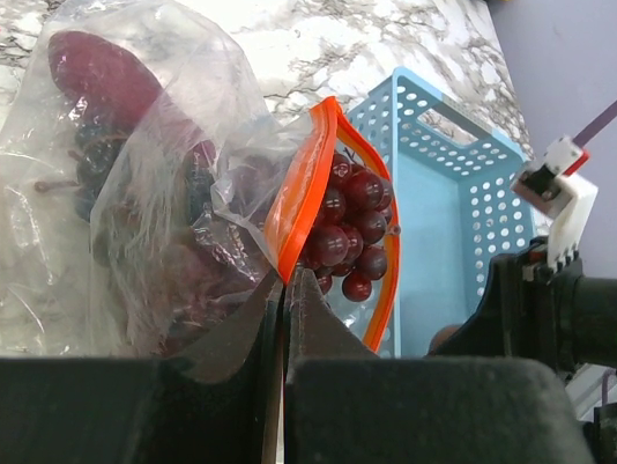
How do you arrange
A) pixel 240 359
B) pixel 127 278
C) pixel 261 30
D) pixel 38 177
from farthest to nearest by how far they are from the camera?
pixel 261 30 > pixel 38 177 > pixel 127 278 > pixel 240 359

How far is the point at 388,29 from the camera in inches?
21.04

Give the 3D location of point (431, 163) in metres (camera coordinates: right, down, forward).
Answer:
(0.135, -0.075, 0.493)

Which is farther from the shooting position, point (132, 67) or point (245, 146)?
point (132, 67)

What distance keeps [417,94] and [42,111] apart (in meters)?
0.289

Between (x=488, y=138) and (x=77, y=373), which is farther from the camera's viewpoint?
(x=488, y=138)

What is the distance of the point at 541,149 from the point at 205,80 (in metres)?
0.686

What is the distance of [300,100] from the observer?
41.0cm

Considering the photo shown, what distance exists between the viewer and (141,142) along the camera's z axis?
0.644 feet

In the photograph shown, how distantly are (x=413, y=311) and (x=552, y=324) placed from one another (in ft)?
0.529

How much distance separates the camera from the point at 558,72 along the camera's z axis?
28.03 inches

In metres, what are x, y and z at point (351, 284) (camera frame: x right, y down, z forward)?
(0.021, 0.025, 0.219)

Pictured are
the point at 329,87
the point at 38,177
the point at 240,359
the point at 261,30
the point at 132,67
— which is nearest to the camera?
the point at 240,359

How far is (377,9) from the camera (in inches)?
20.82

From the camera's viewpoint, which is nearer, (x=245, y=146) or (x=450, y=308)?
(x=245, y=146)

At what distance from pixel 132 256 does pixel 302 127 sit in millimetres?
93

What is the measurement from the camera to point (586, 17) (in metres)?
0.678

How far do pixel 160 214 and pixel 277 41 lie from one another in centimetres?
28.4

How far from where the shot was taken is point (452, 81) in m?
0.600

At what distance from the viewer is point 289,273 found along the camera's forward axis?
132 mm

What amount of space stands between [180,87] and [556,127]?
0.696 metres

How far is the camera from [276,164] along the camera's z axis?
15.8 centimetres

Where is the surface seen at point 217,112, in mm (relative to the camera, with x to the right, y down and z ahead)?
(-40, -53, 199)
